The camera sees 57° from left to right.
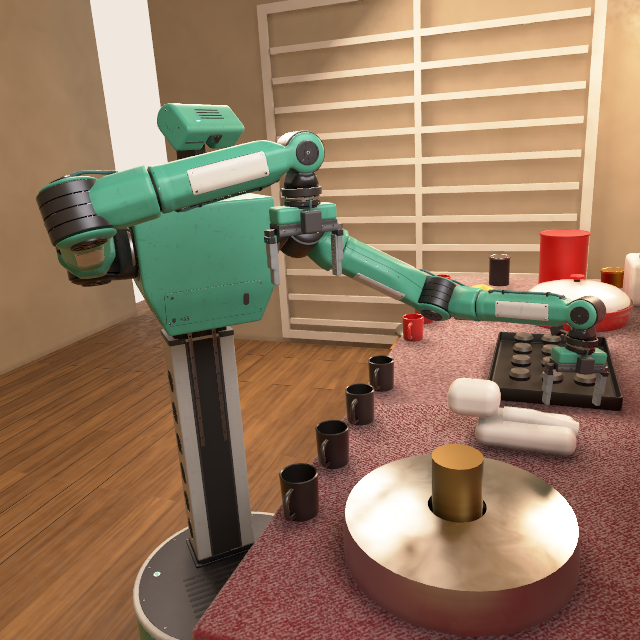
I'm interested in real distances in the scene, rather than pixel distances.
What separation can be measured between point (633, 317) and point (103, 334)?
13.662 ft

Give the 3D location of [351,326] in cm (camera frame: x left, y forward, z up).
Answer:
(-22.9, 425.6, -4.7)

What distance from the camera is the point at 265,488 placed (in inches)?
102.93

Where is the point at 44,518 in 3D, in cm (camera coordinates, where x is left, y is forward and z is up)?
(117.2, 249.1, -84.5)

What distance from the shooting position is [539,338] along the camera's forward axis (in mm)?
2011

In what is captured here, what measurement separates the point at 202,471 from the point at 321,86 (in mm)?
3015

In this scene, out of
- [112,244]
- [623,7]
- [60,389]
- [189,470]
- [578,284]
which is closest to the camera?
[112,244]

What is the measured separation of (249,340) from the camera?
15.303 feet

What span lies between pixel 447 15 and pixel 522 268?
1620mm

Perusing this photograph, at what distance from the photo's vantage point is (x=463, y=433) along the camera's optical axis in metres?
1.445

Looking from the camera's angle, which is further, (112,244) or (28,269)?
(28,269)

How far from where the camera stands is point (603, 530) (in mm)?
1066

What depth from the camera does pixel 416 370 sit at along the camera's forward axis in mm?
1859

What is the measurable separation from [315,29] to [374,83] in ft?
1.736

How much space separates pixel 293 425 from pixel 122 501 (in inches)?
38.41

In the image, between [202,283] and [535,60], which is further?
[535,60]

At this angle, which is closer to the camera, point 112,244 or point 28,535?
point 112,244

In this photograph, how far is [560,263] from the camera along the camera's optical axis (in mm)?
2489

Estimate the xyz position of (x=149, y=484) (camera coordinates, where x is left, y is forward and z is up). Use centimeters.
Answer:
(78.7, 270.1, -75.9)

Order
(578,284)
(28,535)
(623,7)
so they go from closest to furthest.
(578,284) → (28,535) → (623,7)

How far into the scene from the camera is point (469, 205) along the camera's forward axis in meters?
3.801

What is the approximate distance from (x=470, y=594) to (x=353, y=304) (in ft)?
11.425

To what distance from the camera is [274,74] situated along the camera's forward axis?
13.116 ft
